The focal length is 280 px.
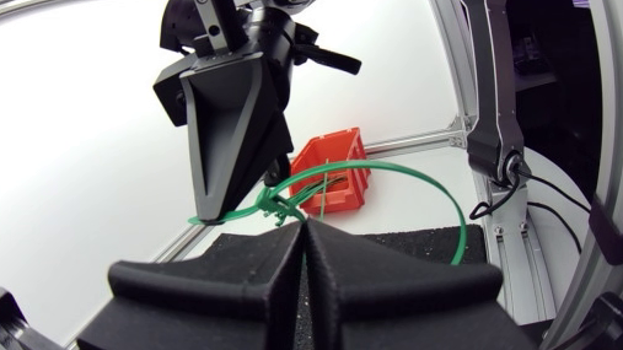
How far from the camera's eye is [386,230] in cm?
50.1

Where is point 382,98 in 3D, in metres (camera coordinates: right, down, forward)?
(0.202, -0.211, 0.745)

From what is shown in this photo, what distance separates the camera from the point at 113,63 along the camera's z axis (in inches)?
21.86

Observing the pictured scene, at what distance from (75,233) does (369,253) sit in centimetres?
67.4

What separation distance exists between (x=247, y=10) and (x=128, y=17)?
27.20 inches

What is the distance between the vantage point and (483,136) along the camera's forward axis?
1.063 ft

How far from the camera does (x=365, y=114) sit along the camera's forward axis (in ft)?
2.582

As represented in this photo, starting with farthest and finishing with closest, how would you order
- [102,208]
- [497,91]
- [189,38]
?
[102,208]
[497,91]
[189,38]

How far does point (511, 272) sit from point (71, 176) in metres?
0.836

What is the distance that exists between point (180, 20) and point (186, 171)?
0.651m

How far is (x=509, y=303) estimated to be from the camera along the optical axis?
256mm

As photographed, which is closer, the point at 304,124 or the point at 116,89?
the point at 116,89

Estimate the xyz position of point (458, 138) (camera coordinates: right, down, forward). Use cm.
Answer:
(38.7, -8.9, 65.3)

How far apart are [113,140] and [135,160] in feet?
0.267

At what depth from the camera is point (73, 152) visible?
0.463 m

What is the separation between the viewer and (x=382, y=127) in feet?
2.581

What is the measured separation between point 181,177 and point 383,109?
618mm

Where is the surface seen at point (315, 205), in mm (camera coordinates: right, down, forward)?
(8, 65, 587)

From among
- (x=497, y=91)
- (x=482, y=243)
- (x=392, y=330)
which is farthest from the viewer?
(x=482, y=243)

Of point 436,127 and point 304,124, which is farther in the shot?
point 304,124

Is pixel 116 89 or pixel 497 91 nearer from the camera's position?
pixel 497 91

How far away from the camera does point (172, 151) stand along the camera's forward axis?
0.730m

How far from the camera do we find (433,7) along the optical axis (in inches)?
21.01
